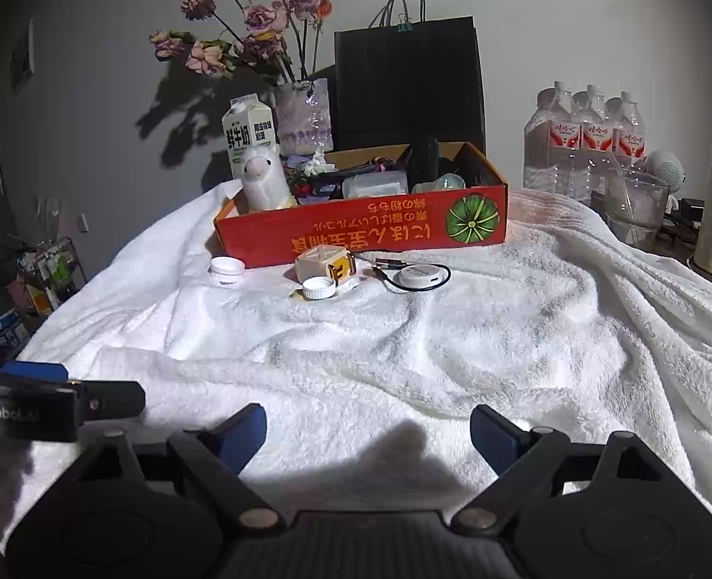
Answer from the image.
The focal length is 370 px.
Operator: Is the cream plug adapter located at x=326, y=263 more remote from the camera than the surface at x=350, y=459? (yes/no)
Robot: yes
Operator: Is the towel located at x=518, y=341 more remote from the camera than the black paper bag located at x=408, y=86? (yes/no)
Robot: no
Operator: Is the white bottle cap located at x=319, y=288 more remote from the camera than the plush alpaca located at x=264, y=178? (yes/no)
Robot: no
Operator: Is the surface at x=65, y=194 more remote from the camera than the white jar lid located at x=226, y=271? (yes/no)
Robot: yes
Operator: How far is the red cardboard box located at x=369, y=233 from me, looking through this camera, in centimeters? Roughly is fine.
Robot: Maybe 39 cm.
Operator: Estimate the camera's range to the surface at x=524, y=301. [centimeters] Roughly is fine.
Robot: Estimated at 28 cm.
